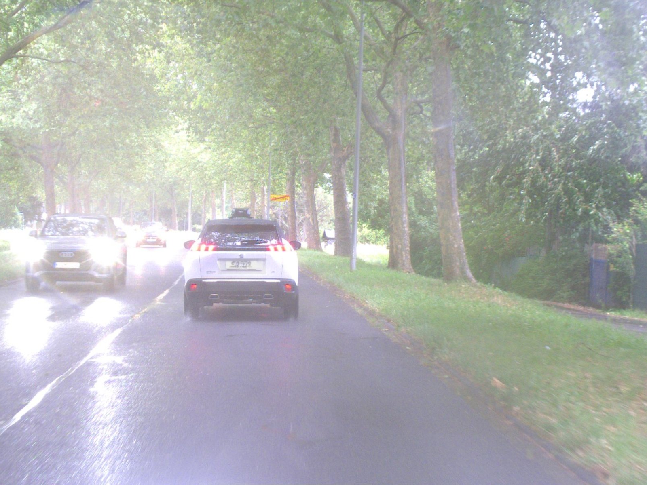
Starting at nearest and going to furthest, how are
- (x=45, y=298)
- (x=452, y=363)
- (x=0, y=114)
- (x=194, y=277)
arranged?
(x=452, y=363) → (x=194, y=277) → (x=45, y=298) → (x=0, y=114)

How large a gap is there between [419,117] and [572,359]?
2954 cm

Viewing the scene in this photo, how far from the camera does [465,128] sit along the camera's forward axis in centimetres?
3682

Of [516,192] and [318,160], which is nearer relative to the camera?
[516,192]

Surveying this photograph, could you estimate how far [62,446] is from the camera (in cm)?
902

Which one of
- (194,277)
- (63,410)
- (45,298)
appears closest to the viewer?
(63,410)

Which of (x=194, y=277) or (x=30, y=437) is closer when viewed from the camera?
(x=30, y=437)

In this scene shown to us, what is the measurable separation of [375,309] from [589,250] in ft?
71.3

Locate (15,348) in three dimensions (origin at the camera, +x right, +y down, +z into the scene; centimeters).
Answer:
(-342, 117, 1534)

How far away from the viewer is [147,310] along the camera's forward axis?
2220 centimetres

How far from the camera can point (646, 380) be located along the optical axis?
11980 mm

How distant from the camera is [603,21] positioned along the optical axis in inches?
985

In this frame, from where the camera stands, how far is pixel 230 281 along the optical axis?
66.1ft

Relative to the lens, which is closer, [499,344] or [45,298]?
[499,344]

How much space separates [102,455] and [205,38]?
125 ft

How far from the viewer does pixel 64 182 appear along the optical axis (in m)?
77.1

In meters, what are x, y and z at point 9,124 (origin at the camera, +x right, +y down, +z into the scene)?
(-15.52, -5.82, 68.29)

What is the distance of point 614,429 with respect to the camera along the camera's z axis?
924cm

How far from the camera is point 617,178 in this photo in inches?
1697

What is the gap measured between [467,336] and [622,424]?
642cm

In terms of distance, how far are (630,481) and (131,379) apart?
19.9 feet

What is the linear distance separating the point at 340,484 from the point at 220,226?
12700 mm

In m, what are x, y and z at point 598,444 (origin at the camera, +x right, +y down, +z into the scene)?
(1.73, 1.26, 8.75)
